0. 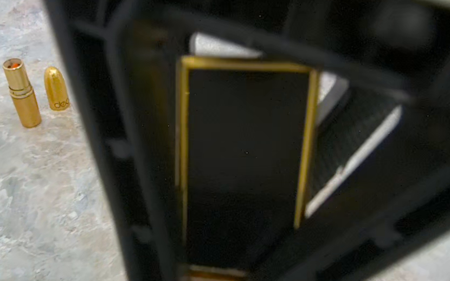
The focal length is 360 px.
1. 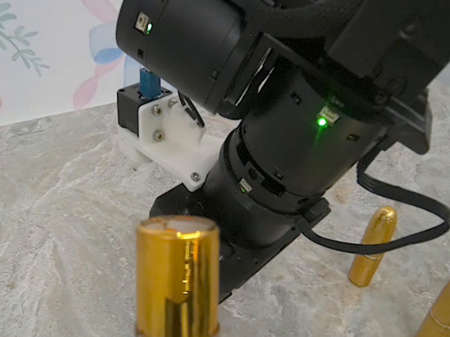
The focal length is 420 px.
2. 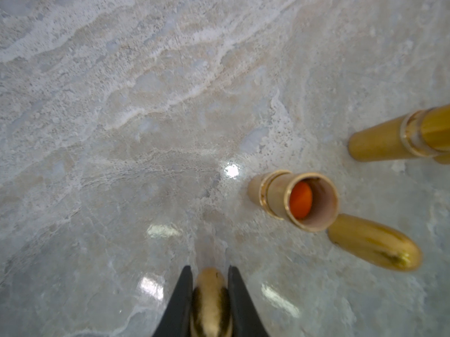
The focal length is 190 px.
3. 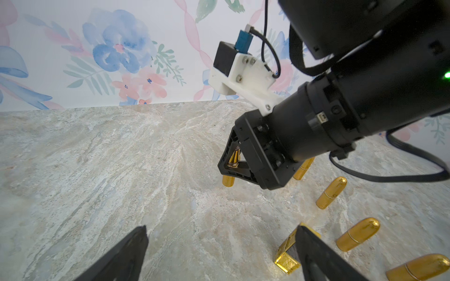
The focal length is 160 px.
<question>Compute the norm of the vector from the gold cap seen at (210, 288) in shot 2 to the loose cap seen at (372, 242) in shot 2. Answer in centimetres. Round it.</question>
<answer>8</answer>
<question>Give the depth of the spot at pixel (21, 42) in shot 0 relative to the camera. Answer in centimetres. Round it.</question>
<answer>43</answer>
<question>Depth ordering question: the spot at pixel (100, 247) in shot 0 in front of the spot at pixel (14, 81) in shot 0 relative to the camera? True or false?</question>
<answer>true</answer>
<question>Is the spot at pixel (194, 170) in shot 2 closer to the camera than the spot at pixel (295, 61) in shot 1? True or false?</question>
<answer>true</answer>
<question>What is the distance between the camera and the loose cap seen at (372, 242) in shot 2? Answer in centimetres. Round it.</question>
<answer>9</answer>
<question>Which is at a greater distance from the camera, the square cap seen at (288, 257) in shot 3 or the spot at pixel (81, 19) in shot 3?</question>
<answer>spot at pixel (81, 19) in shot 3</answer>
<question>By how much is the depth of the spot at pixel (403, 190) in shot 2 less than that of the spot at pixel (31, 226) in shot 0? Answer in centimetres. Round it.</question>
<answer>14</answer>
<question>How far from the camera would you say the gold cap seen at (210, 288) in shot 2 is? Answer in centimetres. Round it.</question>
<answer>7</answer>
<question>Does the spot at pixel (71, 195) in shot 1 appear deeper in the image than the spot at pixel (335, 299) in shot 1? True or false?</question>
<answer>true</answer>
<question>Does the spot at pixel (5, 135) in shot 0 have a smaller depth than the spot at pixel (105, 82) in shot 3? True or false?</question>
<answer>true</answer>
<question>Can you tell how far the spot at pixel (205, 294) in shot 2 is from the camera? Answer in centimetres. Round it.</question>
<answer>7</answer>
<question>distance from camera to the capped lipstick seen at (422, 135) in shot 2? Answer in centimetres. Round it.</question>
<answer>8</answer>
